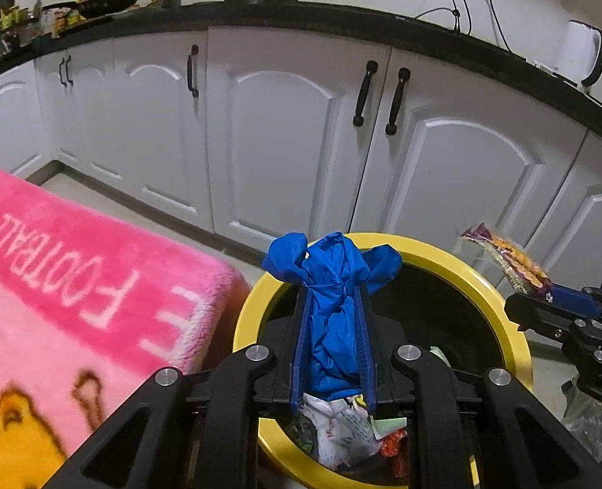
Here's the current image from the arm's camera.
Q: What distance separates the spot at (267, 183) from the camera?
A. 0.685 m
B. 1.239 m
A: A.
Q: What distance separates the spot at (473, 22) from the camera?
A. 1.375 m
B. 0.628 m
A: B.
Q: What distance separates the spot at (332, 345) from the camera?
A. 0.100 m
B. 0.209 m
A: A.
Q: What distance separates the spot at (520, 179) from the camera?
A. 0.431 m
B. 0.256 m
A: A.
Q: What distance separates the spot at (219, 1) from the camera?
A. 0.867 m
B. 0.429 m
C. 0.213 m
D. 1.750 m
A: A.
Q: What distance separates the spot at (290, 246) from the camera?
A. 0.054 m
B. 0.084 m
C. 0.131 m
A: C.
